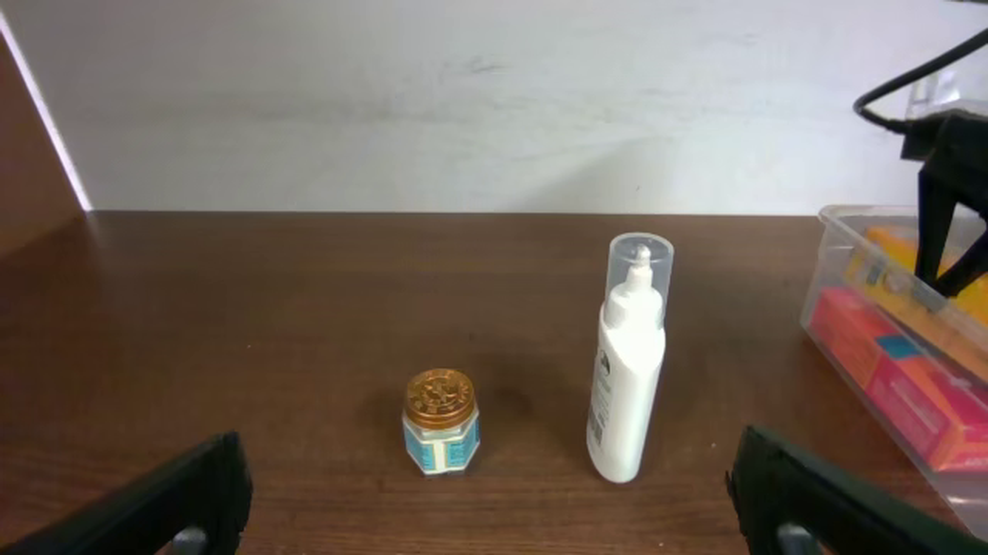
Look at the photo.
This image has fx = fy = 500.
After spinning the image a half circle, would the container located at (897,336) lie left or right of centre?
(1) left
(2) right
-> 1
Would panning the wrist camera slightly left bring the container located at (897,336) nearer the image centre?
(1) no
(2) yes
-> 1
